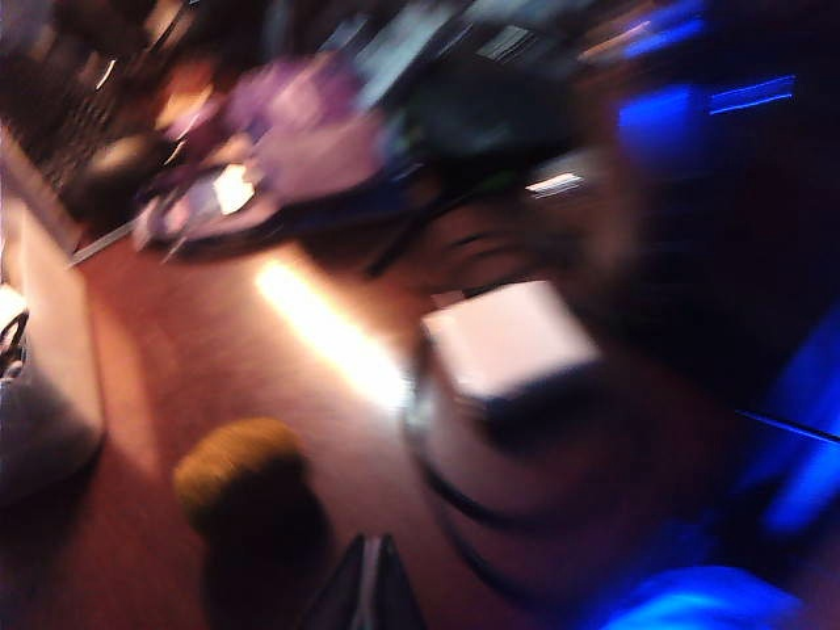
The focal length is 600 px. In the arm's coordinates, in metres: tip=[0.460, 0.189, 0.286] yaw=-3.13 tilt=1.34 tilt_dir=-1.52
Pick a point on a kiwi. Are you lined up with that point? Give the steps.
Kiwi: at (236, 470)
Going straight down, the gripper lands: below the picture
Gap right in the picture ≈ -0.116 m
Gap up in the picture ≈ 0.118 m
Picture right, in the arm's axes = (cos(yaw), sin(yaw)) = (cos(-3.13), sin(-3.13)) = (-1.000, -0.012)
Picture up, in the arm's axes = (-sin(yaw), cos(yaw)) = (0.012, -1.000)
Move = gap right · picture right + gap up · picture up = -0.116 · (-1.000, -0.012) + 0.118 · (0.012, -1.000) = (0.117, -0.117) m
Goal = tip + move = (0.460, 0.189) + (0.117, -0.117) = (0.577, 0.072) m
Length of the move = √(0.117² + (-0.117)²) = 0.165 m
Lined up (within 0.02 m)? 0.165 ≥ 0.02, so no
